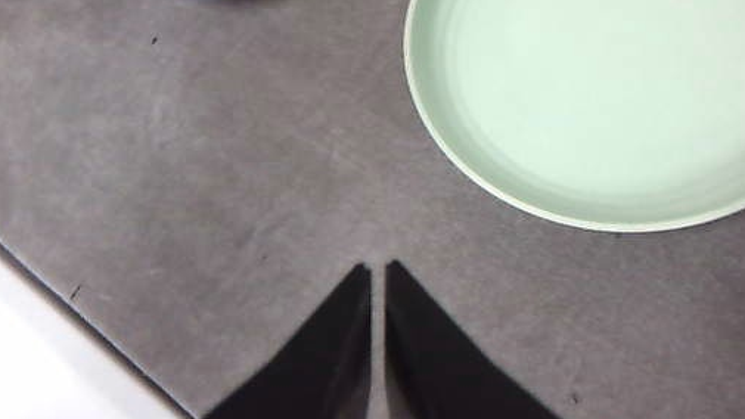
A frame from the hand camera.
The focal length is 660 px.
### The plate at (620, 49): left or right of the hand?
right

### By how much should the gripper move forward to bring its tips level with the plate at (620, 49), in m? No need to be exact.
0.21

